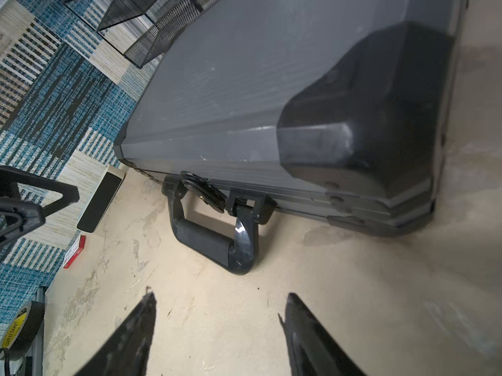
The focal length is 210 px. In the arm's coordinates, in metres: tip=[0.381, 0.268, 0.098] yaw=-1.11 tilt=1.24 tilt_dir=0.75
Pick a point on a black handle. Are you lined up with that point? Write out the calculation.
Black handle: pixel (240, 229)
Going straight down, the gripper lands at: (298, 327)
Offset right in the image ≈ -0.020 m
Offset up in the image ≈ 0.063 m
Image right, in the arm's axes = (cos(yaw), sin(yaw)) = (cos(-1.11), sin(-1.11)) = (0.445, -0.896)
Image up, in the arm's axes = (-sin(yaw), cos(yaw)) = (0.896, 0.445)
Move = offset right * image right + offset up * image up = -0.020 * (0.445, -0.896) + 0.063 * (0.896, 0.445) = (0.048, 0.046) m
Goal = tip + move = (0.381, 0.268) + (0.048, 0.046) = (0.429, 0.314) m
Length of the move = sqrt(0.048^2 + 0.046^2) = 0.066 m
Lined up (within 0.02 m)? 0.066 >= 0.02, so no
